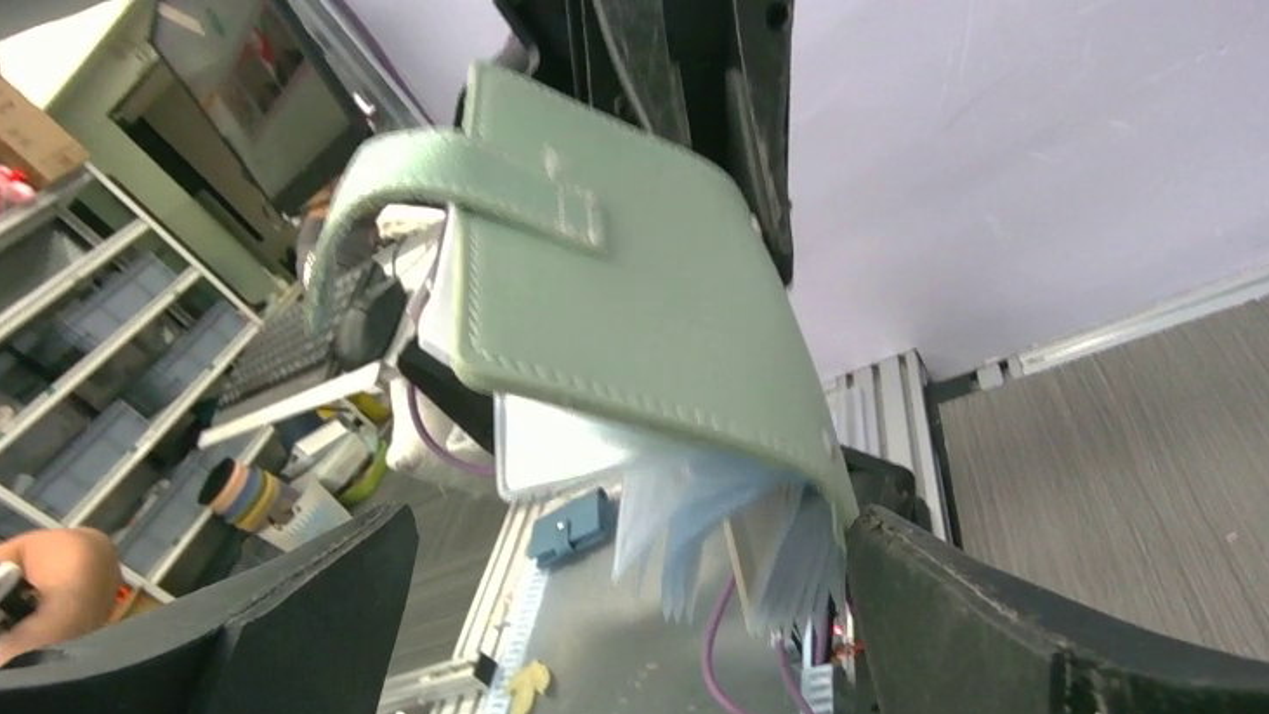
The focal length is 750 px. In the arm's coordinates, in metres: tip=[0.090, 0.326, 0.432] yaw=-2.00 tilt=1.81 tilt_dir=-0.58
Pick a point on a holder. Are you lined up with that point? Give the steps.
Holder: at (643, 296)
Going straight down, the gripper lands: below the image
Error right in the image: about 0.026 m
Error up in the image: about 0.011 m
Image right, in the arm's axes = (cos(yaw), sin(yaw)) = (cos(-2.00), sin(-2.00)) = (-0.416, -0.909)
Image up, in the arm's axes = (-sin(yaw), cos(yaw)) = (0.909, -0.416)
Move = error right * image right + error up * image up = 0.026 * (-0.416, -0.909) + 0.011 * (0.909, -0.416) = (-0.001, -0.028) m
New position = tip + move = (0.090, 0.326) + (-0.001, -0.028) = (0.089, 0.298) m
Distance to move = sqrt((-0.001)^2 + (-0.028)^2) = 0.028 m
Lined up (within 0.02 m)? 0.028 >= 0.02, so no
